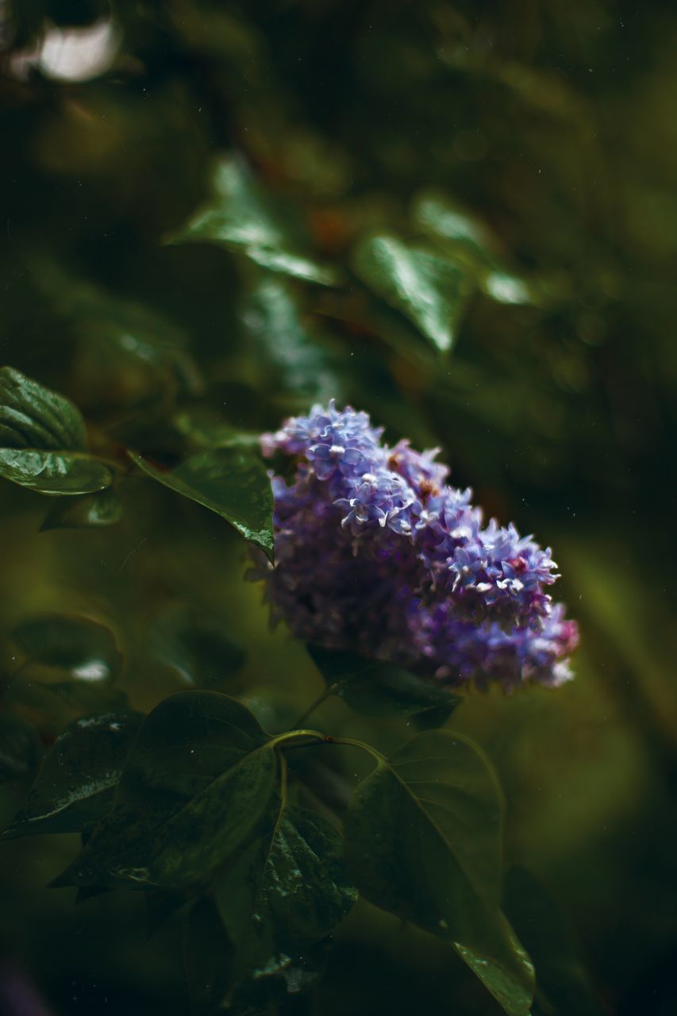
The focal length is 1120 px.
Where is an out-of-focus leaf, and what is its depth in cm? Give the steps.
Position in the image: (181, 797)
Opposite edges: (112, 886), (248, 711)
Apparent size = √((248 - 112)² + (886 - 711)²) = 222 px
True size ≈ 7.5 cm
Distance from the camera = focal length × true size / apparent size = 1120 × 7.5 / 222 = 37.8 cm
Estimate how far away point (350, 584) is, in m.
0.444
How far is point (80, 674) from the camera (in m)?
0.478
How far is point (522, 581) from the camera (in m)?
0.412
